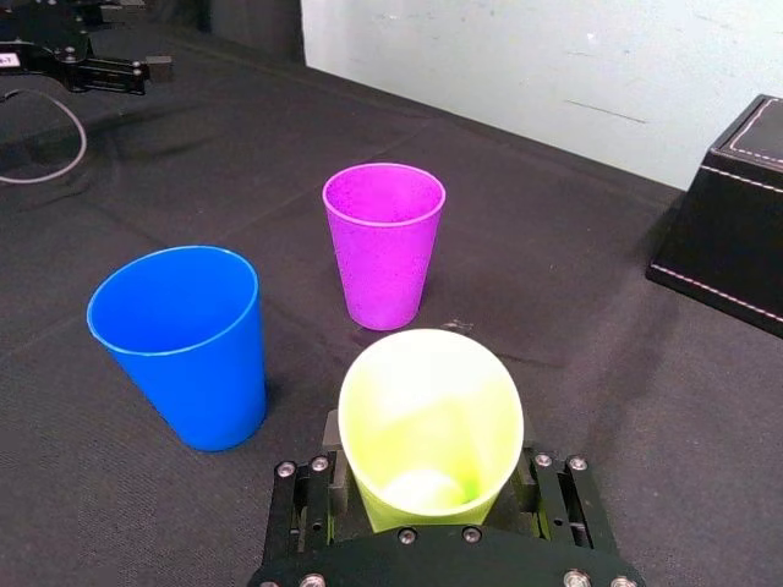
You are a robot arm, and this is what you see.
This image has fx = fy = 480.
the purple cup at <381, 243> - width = 0.054 m
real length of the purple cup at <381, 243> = 0.094 m
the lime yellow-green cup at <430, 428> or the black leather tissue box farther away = the black leather tissue box
